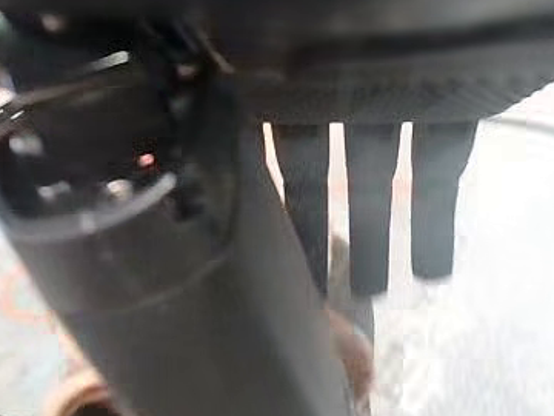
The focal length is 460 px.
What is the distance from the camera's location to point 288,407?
0.255 ft

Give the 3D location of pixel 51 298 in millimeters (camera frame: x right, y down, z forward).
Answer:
(-28, 11, 61)

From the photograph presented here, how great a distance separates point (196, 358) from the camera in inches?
2.63

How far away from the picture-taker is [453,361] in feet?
1.78

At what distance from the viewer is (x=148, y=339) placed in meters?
0.06

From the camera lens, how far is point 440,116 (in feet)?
0.24

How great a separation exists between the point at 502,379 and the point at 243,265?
545mm

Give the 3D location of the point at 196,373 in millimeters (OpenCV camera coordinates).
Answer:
(-12, 24, 68)

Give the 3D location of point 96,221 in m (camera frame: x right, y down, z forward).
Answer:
(-0.020, 0.002, 0.056)

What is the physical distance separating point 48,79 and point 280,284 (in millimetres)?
39

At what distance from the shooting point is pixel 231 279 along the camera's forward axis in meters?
0.06

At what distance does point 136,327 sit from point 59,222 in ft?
0.05

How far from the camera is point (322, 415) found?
0.272 feet

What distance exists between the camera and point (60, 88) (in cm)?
5.8

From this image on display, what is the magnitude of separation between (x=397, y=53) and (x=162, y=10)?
0.03 m

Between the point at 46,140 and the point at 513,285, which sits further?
the point at 513,285

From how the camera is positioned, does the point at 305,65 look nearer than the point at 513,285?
Yes

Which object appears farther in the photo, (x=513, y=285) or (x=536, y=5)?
(x=513, y=285)

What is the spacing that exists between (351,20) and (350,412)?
75 millimetres

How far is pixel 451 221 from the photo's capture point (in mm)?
120

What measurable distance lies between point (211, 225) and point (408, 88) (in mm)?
33
